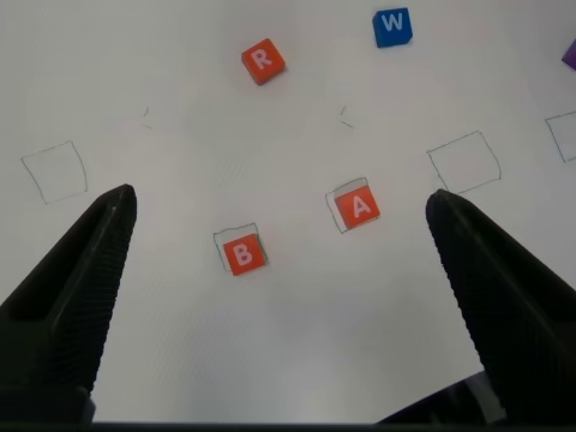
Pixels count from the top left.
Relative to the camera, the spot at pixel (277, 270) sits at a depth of 356 mm.
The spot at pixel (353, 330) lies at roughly 360 mm from the camera.
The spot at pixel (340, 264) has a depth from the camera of 364 mm.
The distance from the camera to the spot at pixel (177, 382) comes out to 335 mm.
